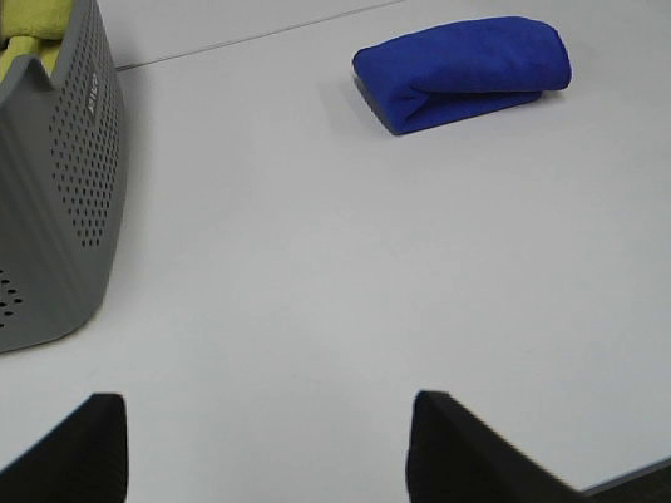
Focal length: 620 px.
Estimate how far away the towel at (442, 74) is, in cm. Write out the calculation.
Physical span ≈ 17.6 cm
Edge pixels: (368, 93), (562, 44)
Span in the image = √((562 − 368)² + (93 − 44)²) = 200 px
Distance from the camera = focal length × physical span ÷ span in the image = 620 × 17.6 ÷ 200 = 54.6 cm
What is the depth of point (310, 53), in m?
0.672
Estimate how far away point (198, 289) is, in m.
0.473
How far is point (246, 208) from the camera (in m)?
0.524
